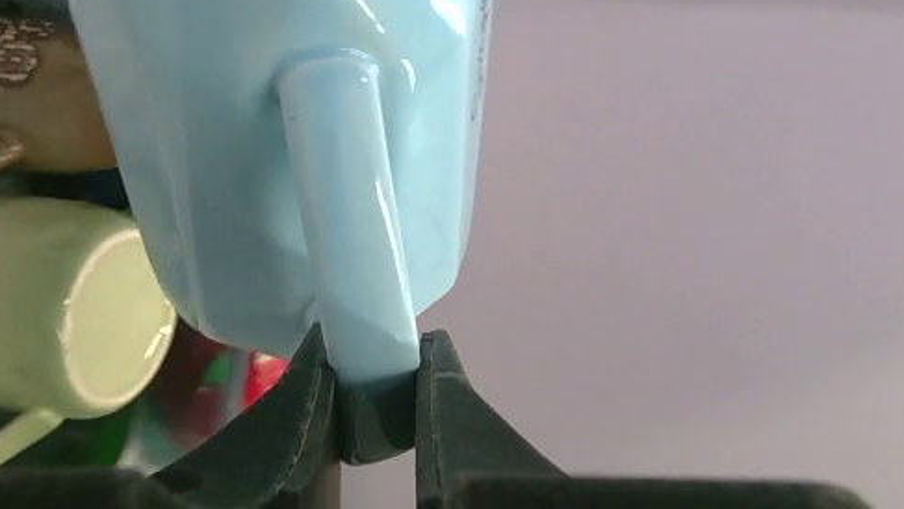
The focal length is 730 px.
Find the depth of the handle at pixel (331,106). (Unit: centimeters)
11 centimeters
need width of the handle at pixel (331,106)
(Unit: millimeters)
14 millimeters
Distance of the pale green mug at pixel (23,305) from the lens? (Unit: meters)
0.25 meters
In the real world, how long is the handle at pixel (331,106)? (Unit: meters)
0.07 meters
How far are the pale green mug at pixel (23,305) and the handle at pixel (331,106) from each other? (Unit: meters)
0.20 meters
